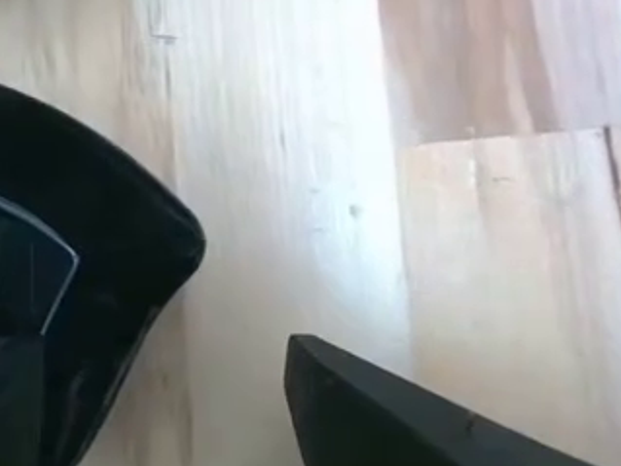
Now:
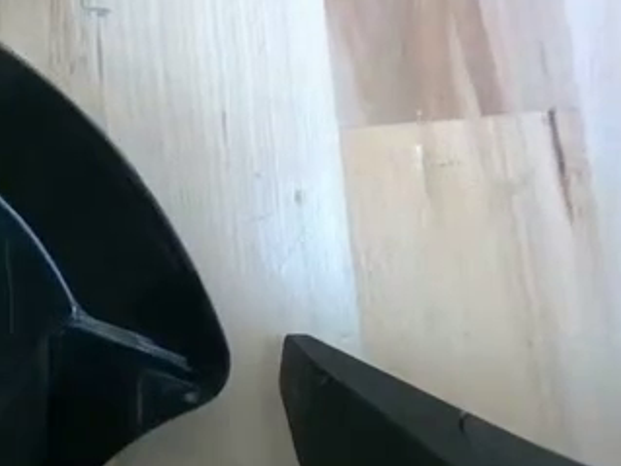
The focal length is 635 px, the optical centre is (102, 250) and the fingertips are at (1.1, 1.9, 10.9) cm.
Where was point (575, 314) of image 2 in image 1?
out of view
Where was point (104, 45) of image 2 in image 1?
[171, 70]
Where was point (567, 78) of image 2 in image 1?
out of view
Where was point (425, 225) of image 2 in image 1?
[477, 237]
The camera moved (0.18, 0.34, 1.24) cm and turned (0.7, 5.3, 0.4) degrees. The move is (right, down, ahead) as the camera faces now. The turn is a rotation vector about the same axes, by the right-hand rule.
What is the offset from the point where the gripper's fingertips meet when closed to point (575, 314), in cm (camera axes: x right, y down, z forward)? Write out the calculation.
Match in image 1: out of view, so can't triangulate
Depth by eye ≈ 11.1 cm
Right of the camera = (x − centre x) × depth ÷ focal length = (575 − 102) × 11.1 ÷ 635 = 8.3 cm
Down from the camera = (y − centre y) × depth ÷ focal length = (314 − 250) × 11.1 ÷ 635 = 1.1 cm
From the fingertips = (right, down, depth) − fingertips = (8.3, 1.1, 11.1) − (1.1, 1.9, 10.9) = (7.2, -0.8, 0.2) cm
Is that point where the fingertips would close? no
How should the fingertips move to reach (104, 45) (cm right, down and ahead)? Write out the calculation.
Match in image 1: (171, 70)
Lens distortion: small
With the camera's turn undone = (171, 70) rotated by (-0.7, -5.3, -0.4) degrees = (111, 79)
Shift in y = 79 − 45 = 34 px
Pixels from centre = 79 − 250 = -171 px
Depth = (focal length × move down − pixels from centre × move ahead) ÷ shift = (635 × 0.34 − (-171) × 1.24) ÷ 34 = (215.9 − (-212.04)) ÷ 34 = 427.94 ÷ 34 = 12.6 cm
Right of the camera = (x − centre x) × depth ÷ focal length = (104 − 102) × 12.6 ÷ 635 = 0.0 cm
Down from the camera = (y − centre y) × depth ÷ focal length = (45 − 250) × 12.6 ÷ 635 = -4.1 cm
From the fingertips = (right, down, depth) − fingertips = (0.0, -4.1, 12.6) − (1.1, 1.9, 10.9) = (-1.1, -6.0, 1.7) cm
Is that point where the fingertips would close? no
